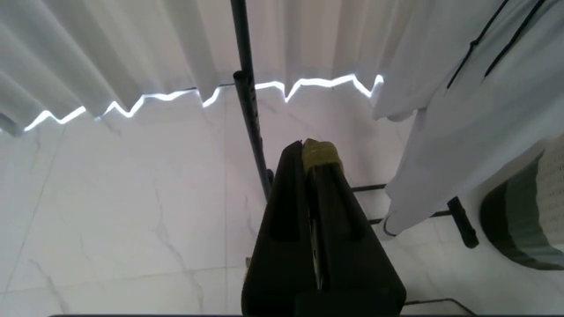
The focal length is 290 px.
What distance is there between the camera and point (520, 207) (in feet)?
2.812

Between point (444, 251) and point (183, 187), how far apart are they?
1070 mm

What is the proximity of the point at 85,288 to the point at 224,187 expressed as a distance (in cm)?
62.9

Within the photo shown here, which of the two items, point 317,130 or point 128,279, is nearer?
point 128,279

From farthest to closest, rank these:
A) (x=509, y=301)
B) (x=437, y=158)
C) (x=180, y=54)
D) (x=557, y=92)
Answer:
(x=180, y=54) → (x=509, y=301) → (x=437, y=158) → (x=557, y=92)

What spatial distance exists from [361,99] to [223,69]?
707 mm

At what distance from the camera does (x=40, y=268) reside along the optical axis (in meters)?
1.095

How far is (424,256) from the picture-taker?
106.0 centimetres

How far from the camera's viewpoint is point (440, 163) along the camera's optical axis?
60.6cm

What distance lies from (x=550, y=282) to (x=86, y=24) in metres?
1.978

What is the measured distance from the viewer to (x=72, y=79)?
1.272 metres

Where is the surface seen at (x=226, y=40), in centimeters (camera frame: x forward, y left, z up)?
(126.8, 23.0, 53.5)

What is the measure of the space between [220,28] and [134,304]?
1130mm

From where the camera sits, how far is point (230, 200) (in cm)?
119.9

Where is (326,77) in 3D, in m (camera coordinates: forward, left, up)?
(1.496, -0.250, 0.440)

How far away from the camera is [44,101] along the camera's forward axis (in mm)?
1340

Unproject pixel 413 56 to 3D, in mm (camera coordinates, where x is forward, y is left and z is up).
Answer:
(578, -276, 213)

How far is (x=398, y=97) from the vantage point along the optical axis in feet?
2.187

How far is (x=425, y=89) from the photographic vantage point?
575mm

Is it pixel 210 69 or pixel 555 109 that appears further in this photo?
pixel 210 69

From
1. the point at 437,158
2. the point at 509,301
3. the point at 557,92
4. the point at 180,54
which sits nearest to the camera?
the point at 557,92

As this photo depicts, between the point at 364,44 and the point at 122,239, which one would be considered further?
the point at 364,44

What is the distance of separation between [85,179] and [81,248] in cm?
31.5
